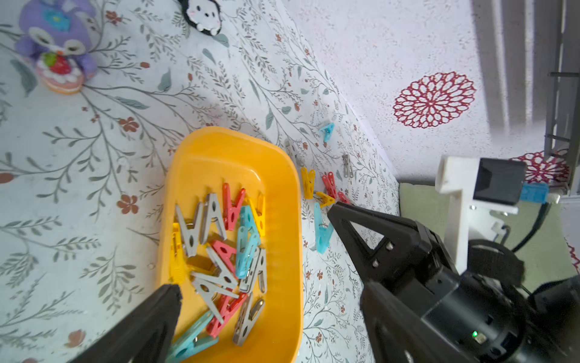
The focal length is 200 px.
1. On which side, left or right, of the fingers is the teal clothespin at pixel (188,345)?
Left
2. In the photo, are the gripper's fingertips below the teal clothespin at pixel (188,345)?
No
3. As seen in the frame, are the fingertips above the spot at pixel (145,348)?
Yes
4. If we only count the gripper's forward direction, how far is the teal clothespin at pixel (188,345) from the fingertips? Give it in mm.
51 millimetres
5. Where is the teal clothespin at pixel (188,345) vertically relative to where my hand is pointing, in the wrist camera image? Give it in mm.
147 millimetres down
